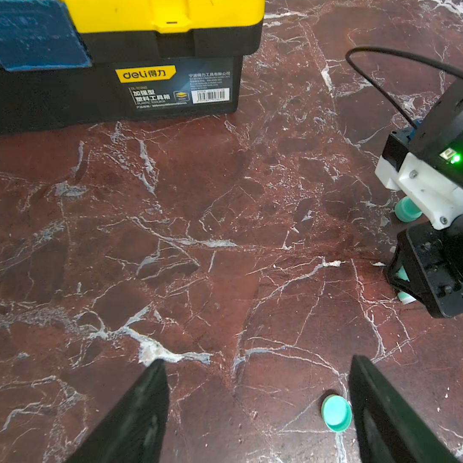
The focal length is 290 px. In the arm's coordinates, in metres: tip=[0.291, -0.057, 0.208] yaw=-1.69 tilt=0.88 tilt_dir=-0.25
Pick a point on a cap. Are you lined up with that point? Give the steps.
Cap: at (336, 413)
Going straight down, the gripper lands at: (228, 347)
Error right in the picture ≈ 0.102 m
Error up in the picture ≈ -0.053 m
Picture right, in the arm's axes = (cos(yaw), sin(yaw)) = (cos(-1.69), sin(-1.69)) = (-0.119, -0.993)
Picture up, in the arm's axes = (-sin(yaw), cos(yaw)) = (0.993, -0.119)
Move = error right × picture right + error up × picture up = 0.102 × (-0.119, -0.993) + (-0.053) × (0.993, -0.119) = (-0.065, -0.095) m
New position = tip + move = (0.291, -0.057) + (-0.065, -0.095) = (0.226, -0.152) m
Distance to move = √((-0.065)² + (-0.095)²) = 0.115 m
Lined up (within 0.02 m)? 0.115 ≥ 0.02, so no
